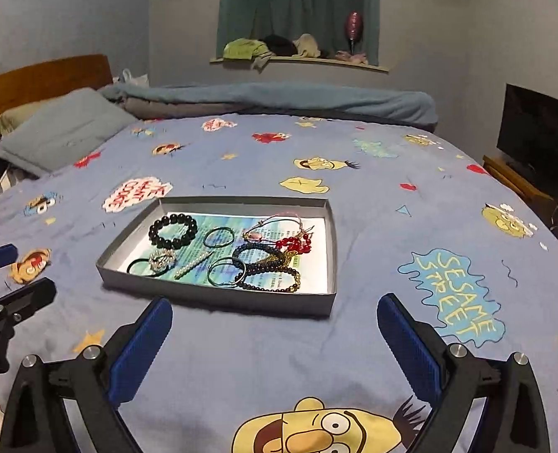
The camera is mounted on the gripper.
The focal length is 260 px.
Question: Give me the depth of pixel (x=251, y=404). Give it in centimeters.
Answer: 17.3 cm.

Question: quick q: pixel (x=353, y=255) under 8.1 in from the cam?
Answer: No.

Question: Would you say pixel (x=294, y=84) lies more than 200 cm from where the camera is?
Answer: No.

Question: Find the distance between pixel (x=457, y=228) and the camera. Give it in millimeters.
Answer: 377 mm.

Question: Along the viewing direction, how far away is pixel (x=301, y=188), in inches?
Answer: 19.6 in.

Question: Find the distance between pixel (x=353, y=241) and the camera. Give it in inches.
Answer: 14.0 in.

